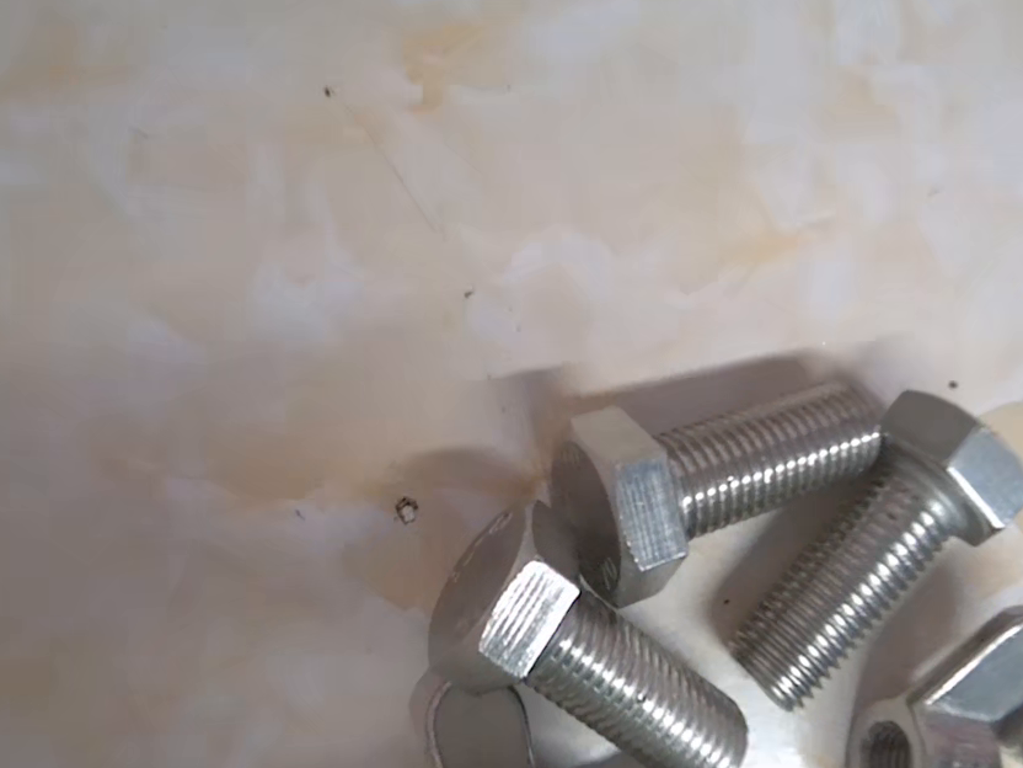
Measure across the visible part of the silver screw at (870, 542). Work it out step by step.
Actual span ≈ 5.1 cm
Edge pixels: (745, 668), (985, 427)
Span in pixels = √((985 − 745)² + (668 − 427)²) = 340 px
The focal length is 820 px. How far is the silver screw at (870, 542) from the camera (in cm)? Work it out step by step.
Distance from the camera = focal length × actual span / span in pixels = 820 × 5.1 / 340 = 12.3 cm
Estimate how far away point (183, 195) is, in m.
0.118
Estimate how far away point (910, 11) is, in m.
0.142
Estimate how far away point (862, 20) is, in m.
0.140
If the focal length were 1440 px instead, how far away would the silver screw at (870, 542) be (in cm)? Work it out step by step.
Distance from the camera = focal length × actual span / span in pixels = 1440 × 5.1 / 340 = 21.6 cm
